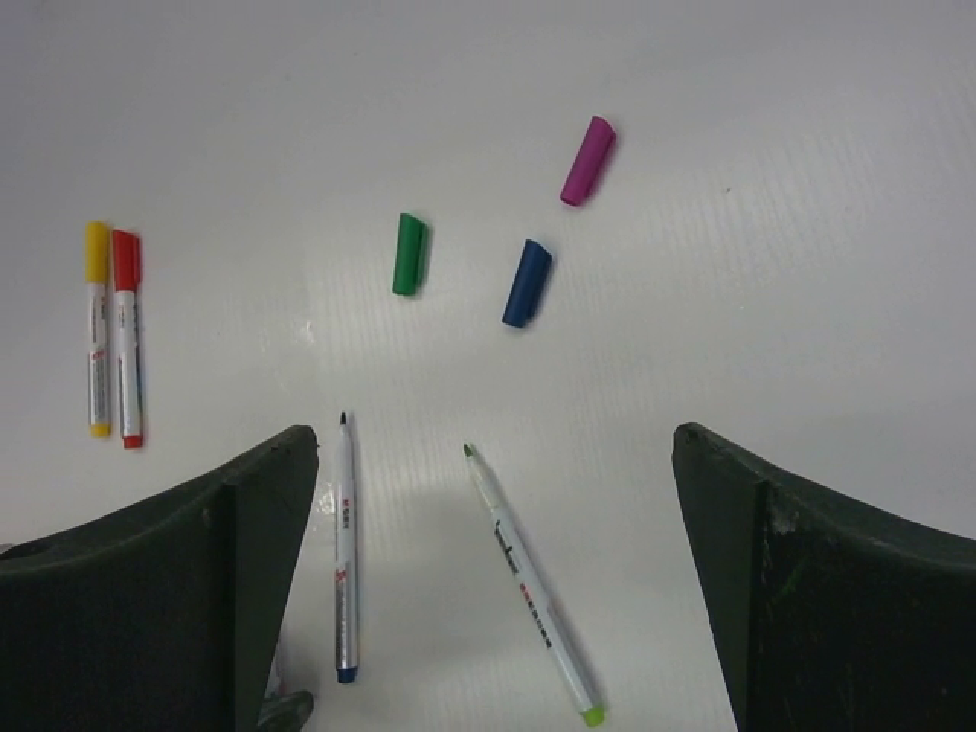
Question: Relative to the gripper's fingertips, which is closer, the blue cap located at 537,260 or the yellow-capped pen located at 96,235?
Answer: blue cap

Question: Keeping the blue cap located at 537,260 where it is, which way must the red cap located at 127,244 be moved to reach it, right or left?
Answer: right

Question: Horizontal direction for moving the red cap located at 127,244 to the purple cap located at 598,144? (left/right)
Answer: right

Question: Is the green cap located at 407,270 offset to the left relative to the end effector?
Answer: Yes

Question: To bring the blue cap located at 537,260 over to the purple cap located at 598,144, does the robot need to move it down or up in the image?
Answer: up

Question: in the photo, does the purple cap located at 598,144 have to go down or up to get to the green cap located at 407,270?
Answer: down

